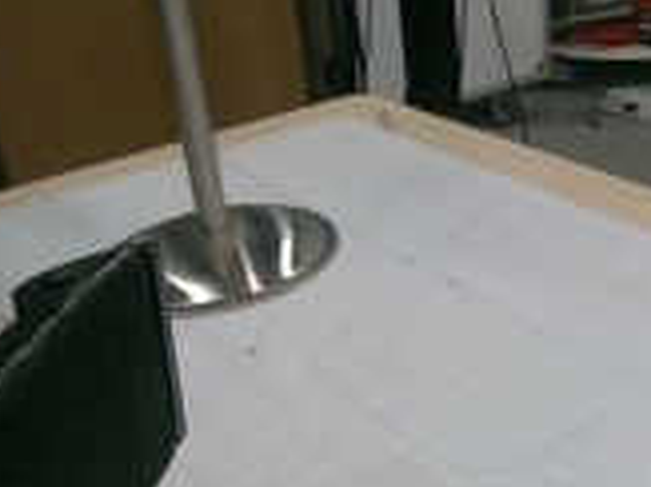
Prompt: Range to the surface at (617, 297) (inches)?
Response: Maybe 17.9 in.

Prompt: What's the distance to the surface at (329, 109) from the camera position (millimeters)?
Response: It's about 889 mm away.

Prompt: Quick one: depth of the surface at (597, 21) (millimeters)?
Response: 3060 mm.

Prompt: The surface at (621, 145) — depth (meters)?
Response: Approximately 2.493 m.

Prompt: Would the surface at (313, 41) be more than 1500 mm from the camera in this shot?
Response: yes

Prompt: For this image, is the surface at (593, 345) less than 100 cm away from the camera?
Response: yes

